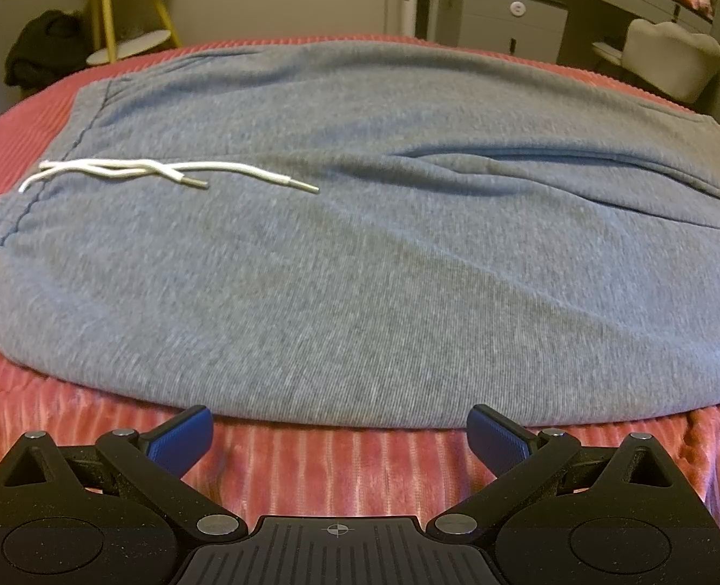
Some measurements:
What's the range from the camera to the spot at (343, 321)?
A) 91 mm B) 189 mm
B
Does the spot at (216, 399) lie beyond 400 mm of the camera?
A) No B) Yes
A
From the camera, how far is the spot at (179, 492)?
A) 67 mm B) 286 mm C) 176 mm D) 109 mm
A
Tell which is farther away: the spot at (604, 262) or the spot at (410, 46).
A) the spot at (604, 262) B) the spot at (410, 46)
B
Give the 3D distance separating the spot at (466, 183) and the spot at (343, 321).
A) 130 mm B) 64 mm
A
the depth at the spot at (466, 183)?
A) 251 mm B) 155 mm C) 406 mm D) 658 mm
A
